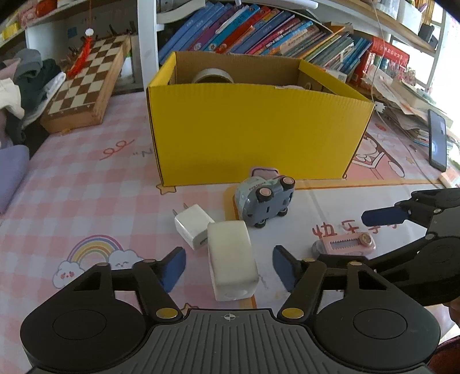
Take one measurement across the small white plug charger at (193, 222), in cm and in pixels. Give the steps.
Physical span ≈ 3.0 cm
Endpoints: (180, 234), (205, 212)
Apparent span = √((205 - 180)² + (234 - 212)²) = 33 px
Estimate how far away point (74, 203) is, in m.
0.211
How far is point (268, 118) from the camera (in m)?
0.190
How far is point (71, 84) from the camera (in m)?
0.314
